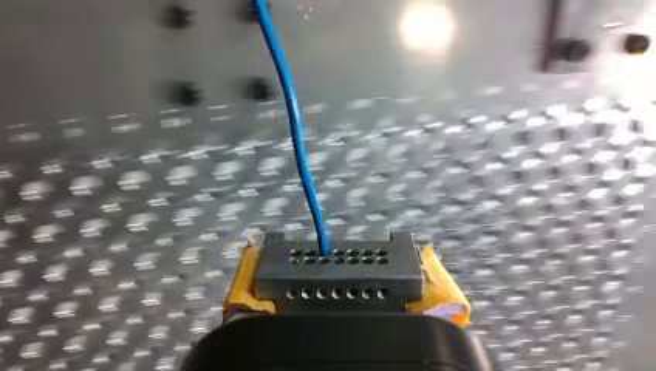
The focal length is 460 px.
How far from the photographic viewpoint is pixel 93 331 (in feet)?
0.752

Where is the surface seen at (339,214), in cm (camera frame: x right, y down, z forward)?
(0.5, 0.8, 22.7)

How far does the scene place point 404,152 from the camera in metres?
0.220

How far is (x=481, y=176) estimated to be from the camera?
23.2 cm

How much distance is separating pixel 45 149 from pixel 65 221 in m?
0.033

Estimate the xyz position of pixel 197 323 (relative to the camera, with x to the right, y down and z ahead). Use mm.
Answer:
(-67, 64, 237)

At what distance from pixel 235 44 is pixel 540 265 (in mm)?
196

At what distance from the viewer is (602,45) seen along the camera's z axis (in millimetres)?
212

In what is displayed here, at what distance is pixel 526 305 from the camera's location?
0.876 ft

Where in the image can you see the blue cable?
(299,139)

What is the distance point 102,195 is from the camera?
0.674 ft

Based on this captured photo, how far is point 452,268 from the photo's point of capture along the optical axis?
250mm

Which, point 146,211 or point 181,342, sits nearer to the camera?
point 146,211

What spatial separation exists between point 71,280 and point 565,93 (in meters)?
0.248

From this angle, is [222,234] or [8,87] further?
[222,234]

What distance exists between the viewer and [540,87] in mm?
219

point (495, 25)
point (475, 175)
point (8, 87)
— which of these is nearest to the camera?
point (8, 87)

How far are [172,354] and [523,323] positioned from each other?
0.644 feet
